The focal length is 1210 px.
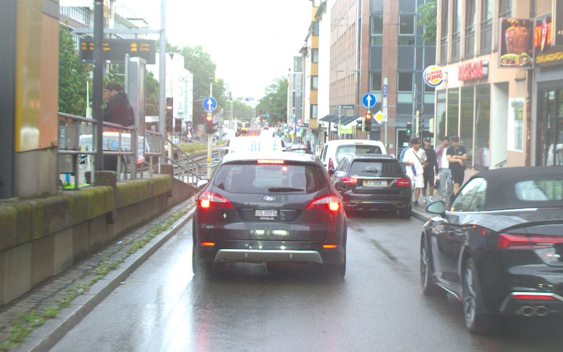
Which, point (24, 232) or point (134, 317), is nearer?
point (24, 232)

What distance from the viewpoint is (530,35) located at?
24.2 m

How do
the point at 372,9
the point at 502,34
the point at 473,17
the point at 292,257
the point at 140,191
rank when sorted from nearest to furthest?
the point at 292,257
the point at 140,191
the point at 502,34
the point at 473,17
the point at 372,9

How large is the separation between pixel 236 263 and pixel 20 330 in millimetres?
4568

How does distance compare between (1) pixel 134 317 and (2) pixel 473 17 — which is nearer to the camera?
(1) pixel 134 317

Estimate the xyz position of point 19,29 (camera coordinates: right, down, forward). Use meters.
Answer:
(-2.33, -1.29, 10.77)

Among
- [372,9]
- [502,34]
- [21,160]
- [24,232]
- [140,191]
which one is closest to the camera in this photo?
[24,232]

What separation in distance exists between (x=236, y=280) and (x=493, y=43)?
19446 millimetres

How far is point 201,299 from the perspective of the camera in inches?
498

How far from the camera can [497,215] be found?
33.3 ft

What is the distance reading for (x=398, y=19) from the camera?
70614 mm

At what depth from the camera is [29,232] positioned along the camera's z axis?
10.5m

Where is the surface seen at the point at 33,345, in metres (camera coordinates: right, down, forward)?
(-1.78, 1.20, 8.69)

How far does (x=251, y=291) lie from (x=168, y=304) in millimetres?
1517

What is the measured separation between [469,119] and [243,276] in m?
21.9

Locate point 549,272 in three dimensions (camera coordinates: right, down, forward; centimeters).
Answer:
(204, 73, 926)

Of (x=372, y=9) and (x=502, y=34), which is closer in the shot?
(x=502, y=34)

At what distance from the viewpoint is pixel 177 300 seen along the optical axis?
42.9 feet

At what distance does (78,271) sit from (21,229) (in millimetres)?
3540

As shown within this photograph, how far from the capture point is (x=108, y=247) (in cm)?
1597

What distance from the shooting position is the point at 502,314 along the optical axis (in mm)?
9358

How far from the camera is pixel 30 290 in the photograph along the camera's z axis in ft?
36.3

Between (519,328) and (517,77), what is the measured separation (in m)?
18.8
